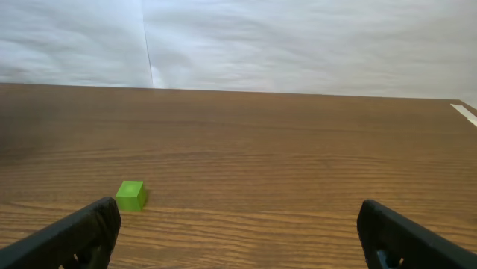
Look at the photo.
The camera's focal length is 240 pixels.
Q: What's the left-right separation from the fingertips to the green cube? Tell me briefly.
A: Roughly 13.3 cm to the left.
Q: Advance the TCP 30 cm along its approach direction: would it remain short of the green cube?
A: Nope.
